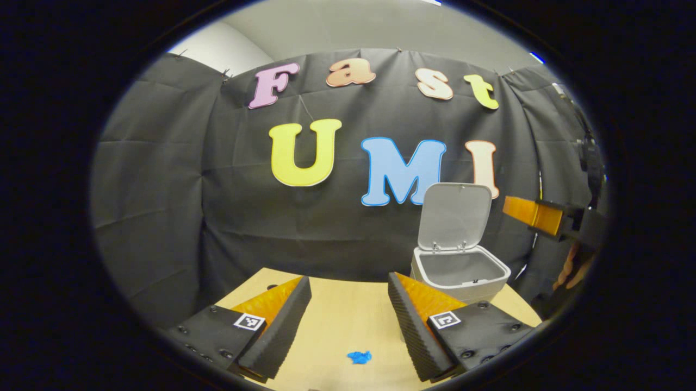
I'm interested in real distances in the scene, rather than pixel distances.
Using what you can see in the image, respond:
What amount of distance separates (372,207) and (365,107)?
0.51 meters

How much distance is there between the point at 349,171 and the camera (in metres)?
0.71

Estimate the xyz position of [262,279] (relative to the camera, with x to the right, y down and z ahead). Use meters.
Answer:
(-0.403, 0.428, 0.672)

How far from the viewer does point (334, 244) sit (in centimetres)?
74.4

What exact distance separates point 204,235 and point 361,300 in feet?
3.21

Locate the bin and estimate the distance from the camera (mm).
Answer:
[459, 271], 425 mm

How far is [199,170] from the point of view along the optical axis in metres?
0.74

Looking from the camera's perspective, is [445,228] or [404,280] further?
[445,228]

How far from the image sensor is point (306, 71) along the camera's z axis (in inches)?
26.63

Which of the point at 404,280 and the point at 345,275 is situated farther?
the point at 345,275

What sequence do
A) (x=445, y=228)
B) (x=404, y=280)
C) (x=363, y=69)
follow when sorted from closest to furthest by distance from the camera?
(x=404, y=280)
(x=445, y=228)
(x=363, y=69)

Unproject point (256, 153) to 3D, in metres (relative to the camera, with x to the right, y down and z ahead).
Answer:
(-0.446, -0.254, 0.736)

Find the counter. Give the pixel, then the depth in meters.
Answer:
[337,320], 0.444 meters

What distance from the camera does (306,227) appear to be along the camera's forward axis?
747mm

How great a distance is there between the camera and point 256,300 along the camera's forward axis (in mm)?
86

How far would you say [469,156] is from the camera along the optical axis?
651 millimetres

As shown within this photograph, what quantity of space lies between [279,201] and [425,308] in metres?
0.76

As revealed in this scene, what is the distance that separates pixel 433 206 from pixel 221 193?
97.4cm

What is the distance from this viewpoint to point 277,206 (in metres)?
0.75
